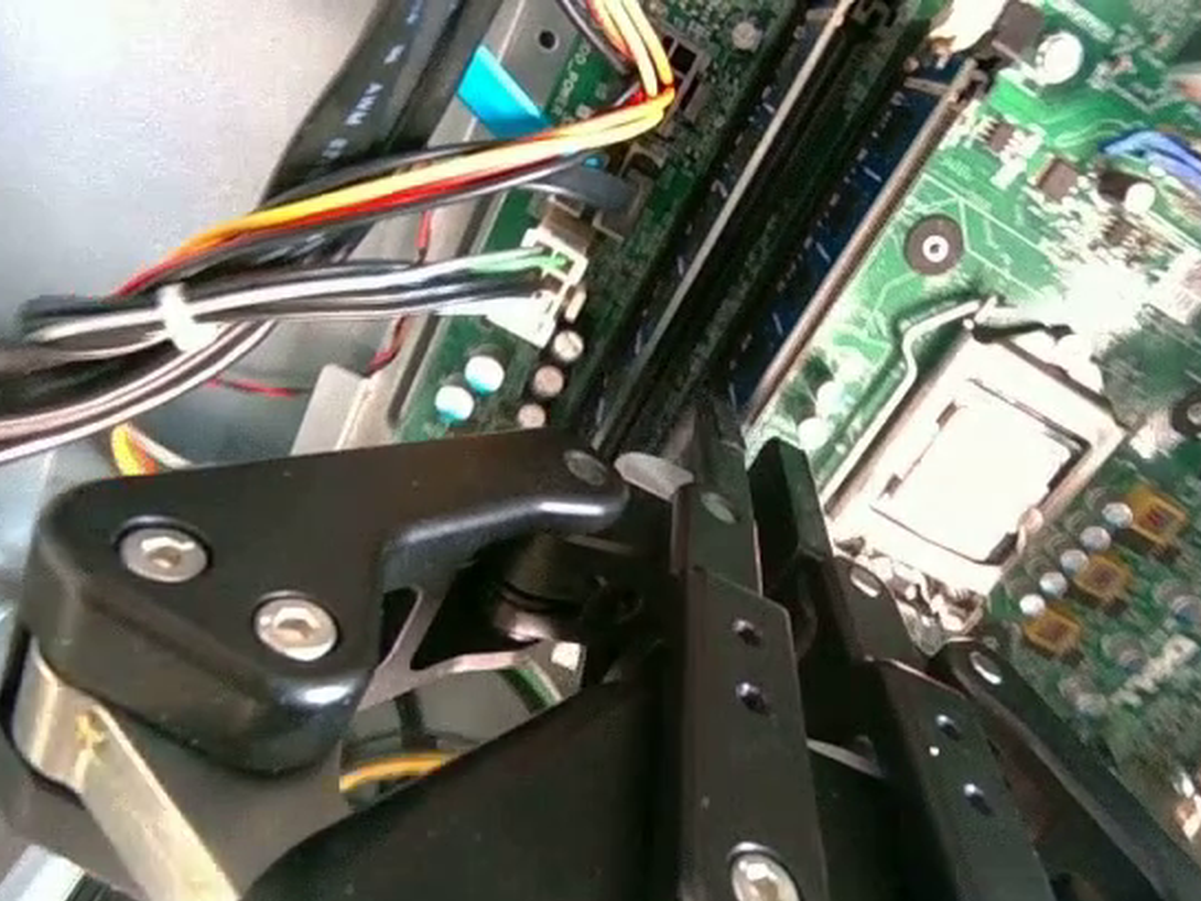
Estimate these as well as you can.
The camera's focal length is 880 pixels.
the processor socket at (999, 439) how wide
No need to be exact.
0.05 m
